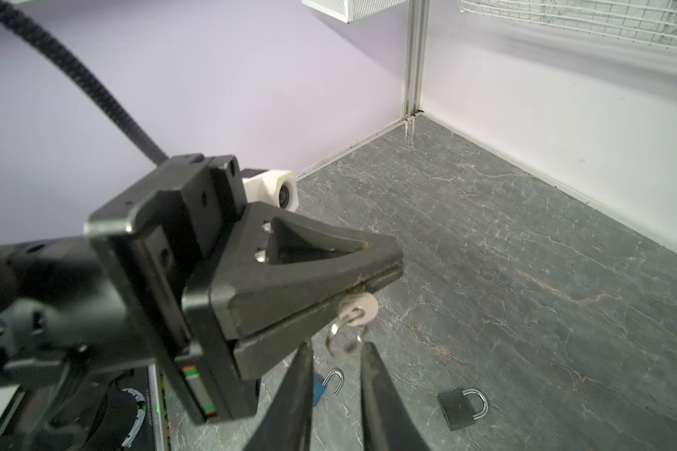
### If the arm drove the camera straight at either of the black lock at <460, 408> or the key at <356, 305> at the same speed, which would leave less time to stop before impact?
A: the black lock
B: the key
B

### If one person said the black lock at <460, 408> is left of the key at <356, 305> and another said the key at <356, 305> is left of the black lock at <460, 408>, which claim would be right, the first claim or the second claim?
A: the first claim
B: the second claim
B

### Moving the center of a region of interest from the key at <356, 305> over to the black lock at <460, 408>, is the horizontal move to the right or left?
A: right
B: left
A

